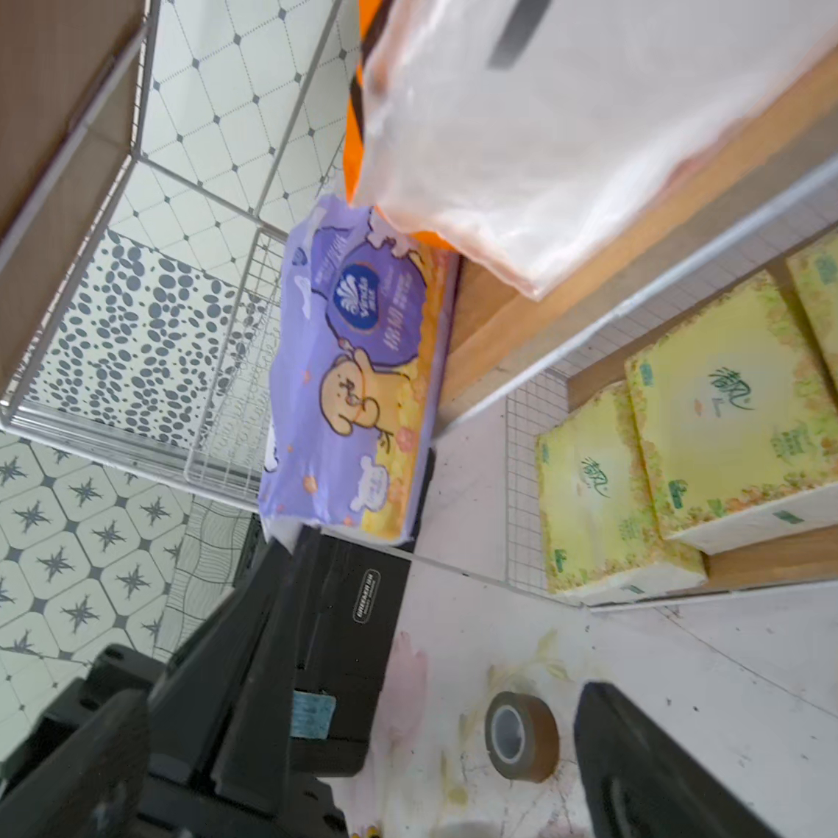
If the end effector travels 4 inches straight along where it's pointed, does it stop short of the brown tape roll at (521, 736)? Yes.
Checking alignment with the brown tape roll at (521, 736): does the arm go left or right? Right.
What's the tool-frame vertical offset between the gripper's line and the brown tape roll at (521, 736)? Down by 10.9 inches.
